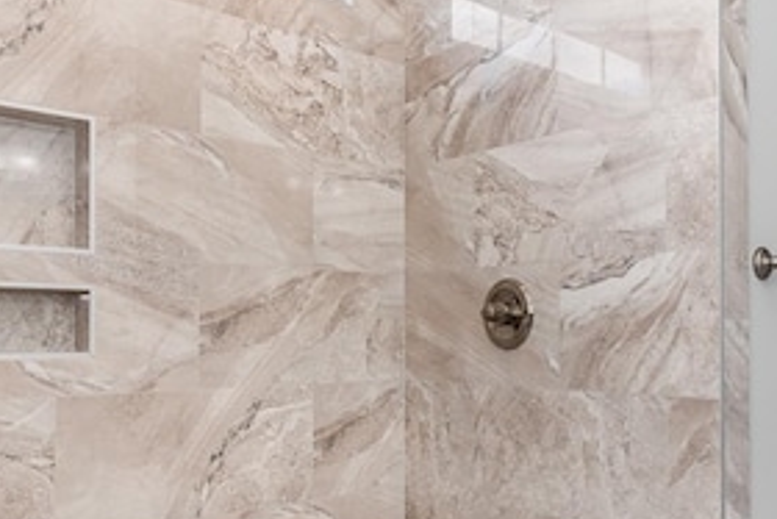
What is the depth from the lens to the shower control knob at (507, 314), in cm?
209.4
